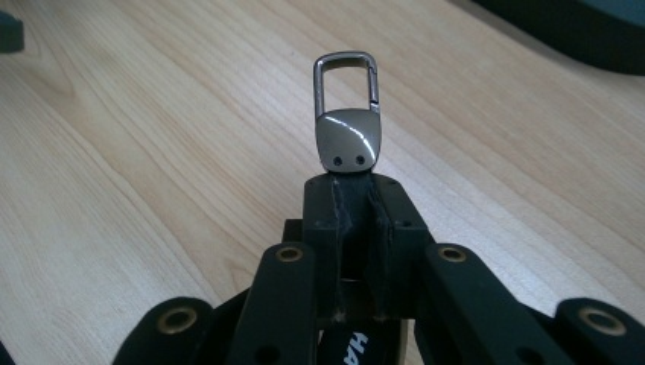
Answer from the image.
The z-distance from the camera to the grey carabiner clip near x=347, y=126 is 3 inches.
